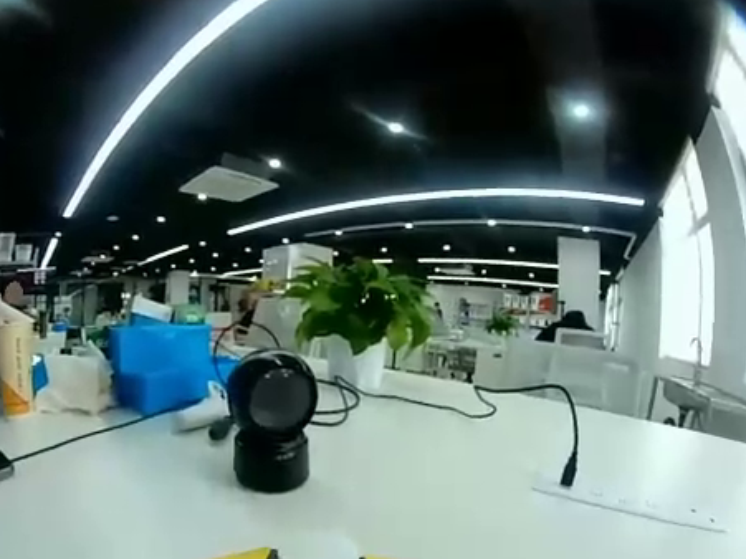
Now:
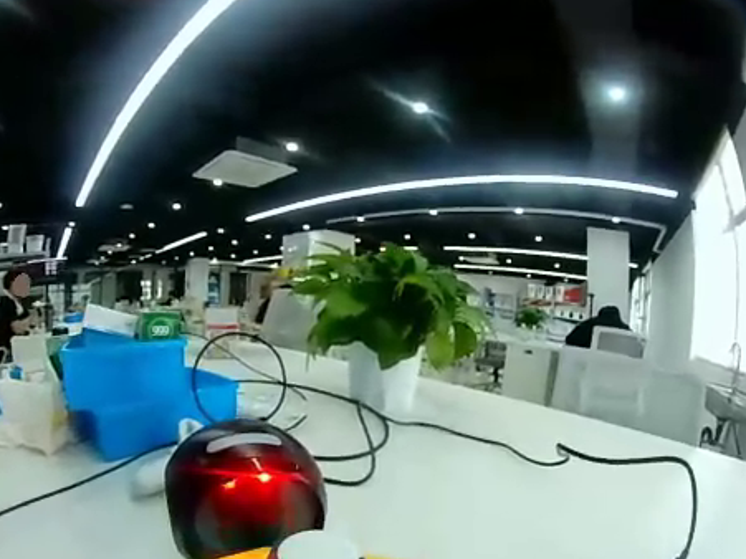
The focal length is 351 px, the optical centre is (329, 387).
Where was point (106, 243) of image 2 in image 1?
[90, 255]
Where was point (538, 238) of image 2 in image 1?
[511, 249]
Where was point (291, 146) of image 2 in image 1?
[274, 163]
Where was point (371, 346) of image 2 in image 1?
[345, 336]
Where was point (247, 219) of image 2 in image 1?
[229, 232]
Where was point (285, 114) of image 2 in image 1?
[271, 133]
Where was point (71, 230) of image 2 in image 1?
[57, 241]
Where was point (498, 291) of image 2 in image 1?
[474, 302]
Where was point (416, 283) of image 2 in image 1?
[378, 287]
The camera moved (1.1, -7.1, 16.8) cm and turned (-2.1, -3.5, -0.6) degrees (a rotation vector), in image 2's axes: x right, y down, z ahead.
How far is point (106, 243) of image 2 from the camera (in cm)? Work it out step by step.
Same point in image 1: (90, 255)
Lens distortion: too large to triangulate
Estimated depth: about 504.3 cm
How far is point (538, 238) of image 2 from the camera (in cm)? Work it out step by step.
Same point in image 1: (511, 249)
Lens distortion: too large to triangulate
Estimated depth: about 429.4 cm
